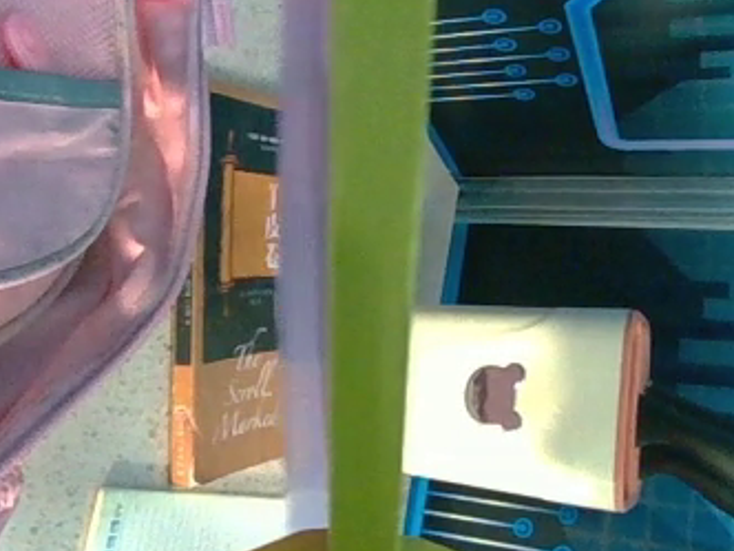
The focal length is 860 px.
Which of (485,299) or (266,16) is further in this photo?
(485,299)

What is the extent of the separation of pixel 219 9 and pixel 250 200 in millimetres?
104

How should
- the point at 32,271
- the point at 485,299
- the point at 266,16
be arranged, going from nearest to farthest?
1. the point at 32,271
2. the point at 266,16
3. the point at 485,299

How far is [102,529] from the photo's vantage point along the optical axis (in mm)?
396

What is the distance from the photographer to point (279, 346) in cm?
50.8

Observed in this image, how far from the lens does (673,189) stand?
83.4 cm

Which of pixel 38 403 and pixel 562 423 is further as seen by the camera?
pixel 562 423

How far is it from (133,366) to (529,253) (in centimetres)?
56.5

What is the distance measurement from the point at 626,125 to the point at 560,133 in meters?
0.062

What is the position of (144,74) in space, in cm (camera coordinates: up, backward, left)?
(7.6, -32.2, 8.4)

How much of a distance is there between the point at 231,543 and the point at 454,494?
0.380m

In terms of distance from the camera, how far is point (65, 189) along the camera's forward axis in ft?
0.854

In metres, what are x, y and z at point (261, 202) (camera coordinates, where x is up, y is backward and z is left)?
(0.041, -0.487, 0.060)

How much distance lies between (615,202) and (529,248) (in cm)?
9.9

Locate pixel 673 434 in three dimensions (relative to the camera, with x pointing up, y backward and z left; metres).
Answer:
(-0.110, -0.597, -0.211)

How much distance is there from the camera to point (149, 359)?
0.423m

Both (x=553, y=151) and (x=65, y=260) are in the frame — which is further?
(x=553, y=151)

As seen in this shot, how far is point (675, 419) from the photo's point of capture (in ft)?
1.964

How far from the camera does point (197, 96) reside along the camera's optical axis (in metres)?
0.335

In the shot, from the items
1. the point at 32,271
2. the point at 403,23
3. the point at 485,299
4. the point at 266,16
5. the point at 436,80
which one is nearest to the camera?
the point at 403,23

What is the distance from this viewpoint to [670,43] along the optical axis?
2.117ft

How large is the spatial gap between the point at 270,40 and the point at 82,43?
24.9 cm

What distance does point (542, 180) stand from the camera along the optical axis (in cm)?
88.3
